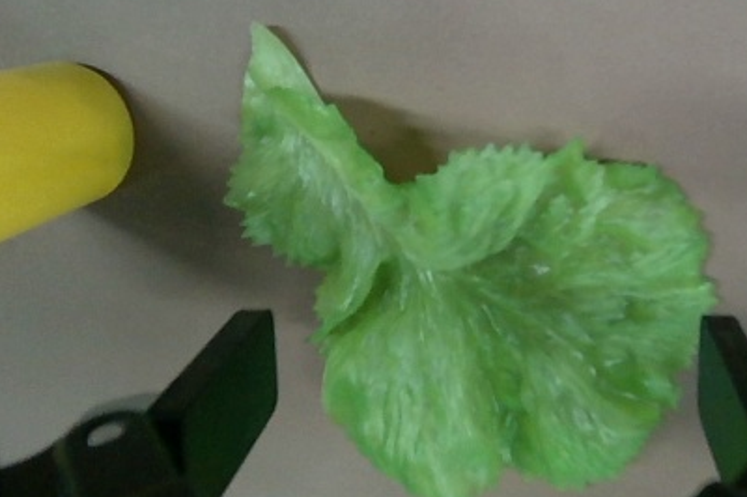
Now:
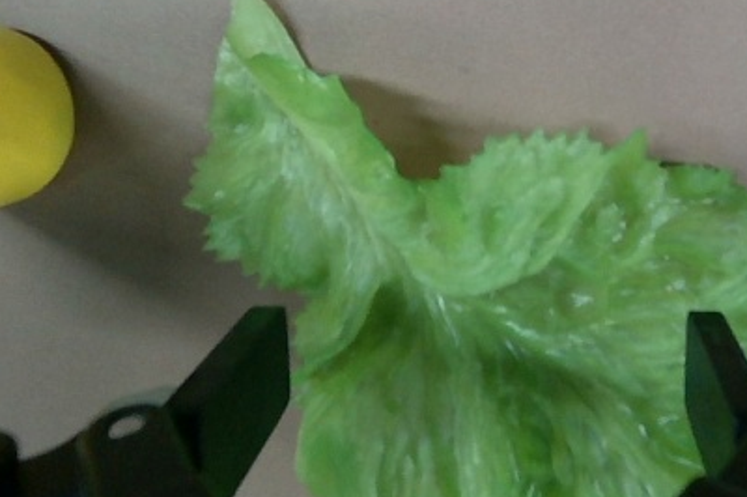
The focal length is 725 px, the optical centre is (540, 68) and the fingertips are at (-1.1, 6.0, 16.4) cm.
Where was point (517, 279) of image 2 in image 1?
[485, 256]
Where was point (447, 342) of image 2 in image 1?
[434, 305]
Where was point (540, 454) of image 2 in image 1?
[513, 390]
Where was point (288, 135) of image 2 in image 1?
[303, 145]
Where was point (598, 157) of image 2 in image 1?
[540, 162]
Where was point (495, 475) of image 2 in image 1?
[478, 407]
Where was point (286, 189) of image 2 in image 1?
[303, 188]
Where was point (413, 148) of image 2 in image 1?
[402, 152]
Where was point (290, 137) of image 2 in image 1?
[304, 146]
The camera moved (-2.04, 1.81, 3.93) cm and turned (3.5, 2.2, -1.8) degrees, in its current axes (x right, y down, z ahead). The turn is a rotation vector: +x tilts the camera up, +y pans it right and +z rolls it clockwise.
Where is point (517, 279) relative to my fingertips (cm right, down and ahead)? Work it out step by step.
Match in image 1: (485, 256)
Lens distortion: small
With the camera's turn undone = (485, 256) rotated by (-3.5, -2.2, 1.8) degrees = (449, 303)
Shift in x = 449 − 517 = -68 px
Pixels from centre = 449 − 540 = -91 px
Depth = (focal length × move right − pixels from centre × move ahead) ÷ shift = (725 × (-2.04) − (-91) × 3.93) ÷ (-68) = (-1479 − (-357.63)) ÷ (-68) = -1121.37 ÷ (-68) = 16.5 cm
Right of the camera = (x − centre x) × depth ÷ focal length = (517 − 540) × 16.5 ÷ 725 = -0.5 cm
Down from the camera = (y − centre y) × depth ÷ focal length = (279 − 68) × 16.5 ÷ 725 = 4.8 cm
From the fingertips = (right, down, depth) − fingertips = (-0.5, 4.8, 16.5) − (-1.1, 6.0, 16.4) = (0.6, -1.2, 0.1) cm
Is that point where the fingertips would close? maybe
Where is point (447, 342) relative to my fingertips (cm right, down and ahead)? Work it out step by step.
Match in image 1: (434, 305)
Lens distortion: small
With the camera's turn undone = (434, 305) rotated by (-3.5, -2.2, 1.8) degrees = (394, 353)
Shift in x = 394 − 447 = -53 px
Pixels from centre = 394 − 540 = -146 px
Depth = (focal length × move right − pixels from centre × move ahead) ÷ shift = (725 × (-2.04) − (-146) × 3.93) ÷ (-53) = (-1479 − (-573.78)) ÷ (-53) = -905.22 ÷ (-53) = 17.1 cm
Right of the camera = (x − centre x) × depth ÷ focal length = (447 − 540) × 17.1 ÷ 725 = -2.2 cm
Down from the camera = (y − centre y) × depth ÷ focal length = (342 − 68) × 17.1 ÷ 725 = 6.5 cm
From the fingertips = (right, down, depth) − fingertips = (-2.2, 6.5, 17.1) − (-1.1, 6.0, 16.4) = (-1.1, 0.5, 0.7) cm
Is that point where the fingertips would close? maybe
